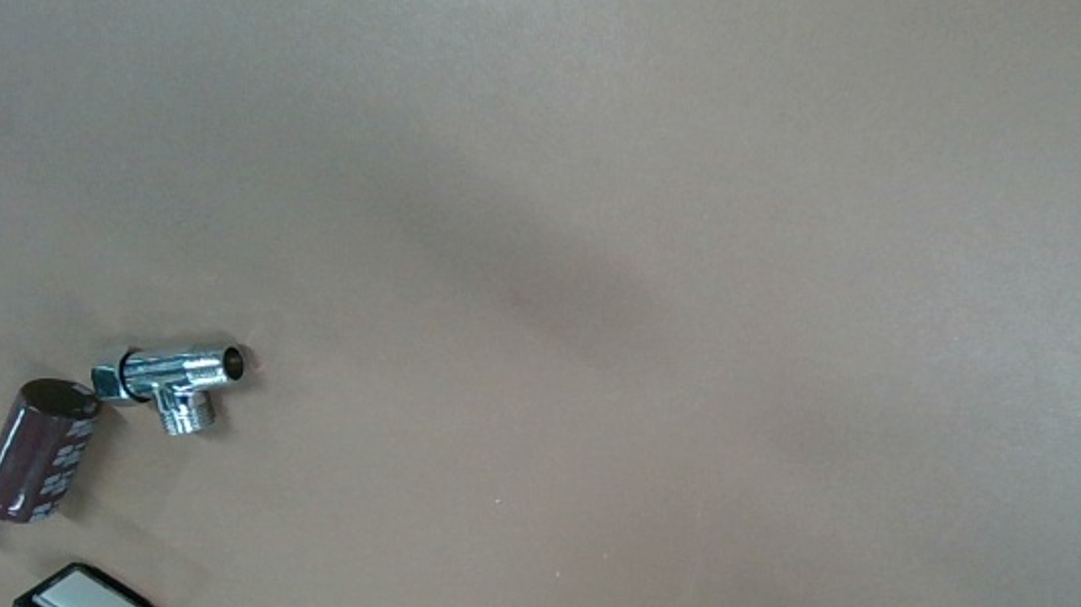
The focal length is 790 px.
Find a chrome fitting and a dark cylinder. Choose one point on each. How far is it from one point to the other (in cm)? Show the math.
Chrome fitting: at (175, 381), depth ≈ 32.8 cm
Dark cylinder: at (47, 454), depth ≈ 33.8 cm
Offset across the image ≈ 7.0 cm
Depth offset = 33.8 - 32.8 = 1.0 cm
Straight-line distance = sqrt(offset across the image^2 + depth offset^2) = sqrt(7.0^2 + 1.0^2) = 7.1 cm
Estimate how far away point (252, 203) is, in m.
0.326
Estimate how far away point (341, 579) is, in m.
0.361
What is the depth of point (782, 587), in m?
0.338
